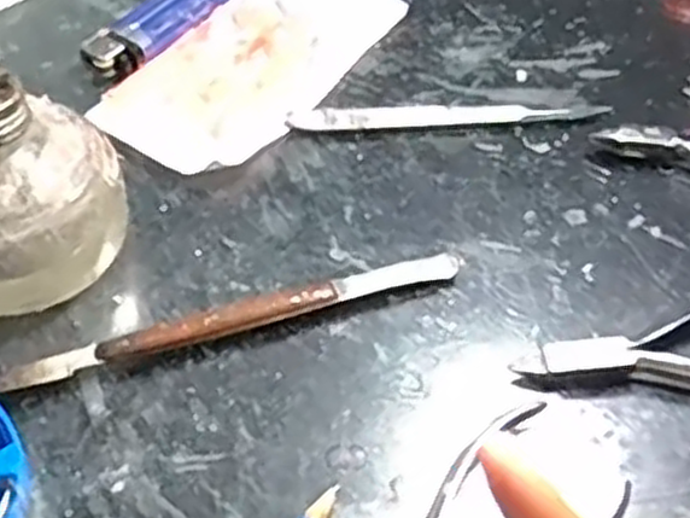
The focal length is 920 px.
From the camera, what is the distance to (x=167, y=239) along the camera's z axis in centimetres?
35.1

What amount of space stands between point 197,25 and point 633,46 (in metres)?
0.203

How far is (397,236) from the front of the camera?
35.4 centimetres

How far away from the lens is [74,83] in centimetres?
40.0

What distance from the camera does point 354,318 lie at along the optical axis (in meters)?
0.331

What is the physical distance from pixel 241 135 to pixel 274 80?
3.5 centimetres

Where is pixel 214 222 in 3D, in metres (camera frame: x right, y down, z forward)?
(-0.050, -0.014, 0.356)

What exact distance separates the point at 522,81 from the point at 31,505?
0.852ft

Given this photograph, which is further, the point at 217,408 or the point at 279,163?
the point at 279,163

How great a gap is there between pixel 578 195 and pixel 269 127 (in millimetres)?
130

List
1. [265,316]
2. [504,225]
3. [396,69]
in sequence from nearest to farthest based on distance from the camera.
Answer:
[265,316] < [504,225] < [396,69]

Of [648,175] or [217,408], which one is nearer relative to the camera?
[217,408]

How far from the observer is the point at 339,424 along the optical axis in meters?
0.308

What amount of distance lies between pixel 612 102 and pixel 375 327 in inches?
6.22

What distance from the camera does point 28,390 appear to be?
31.0 centimetres

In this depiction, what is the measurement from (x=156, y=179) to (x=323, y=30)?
0.110 metres

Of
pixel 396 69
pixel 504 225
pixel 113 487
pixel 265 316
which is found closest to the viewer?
pixel 113 487

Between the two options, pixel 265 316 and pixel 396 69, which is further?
pixel 396 69

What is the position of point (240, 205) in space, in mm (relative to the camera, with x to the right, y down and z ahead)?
(-41, -21, 361)

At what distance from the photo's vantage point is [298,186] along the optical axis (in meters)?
0.368

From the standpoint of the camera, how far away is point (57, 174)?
12.18 inches

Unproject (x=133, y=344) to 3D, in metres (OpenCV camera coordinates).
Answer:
(-0.071, 0.028, 0.313)

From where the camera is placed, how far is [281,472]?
0.978 feet
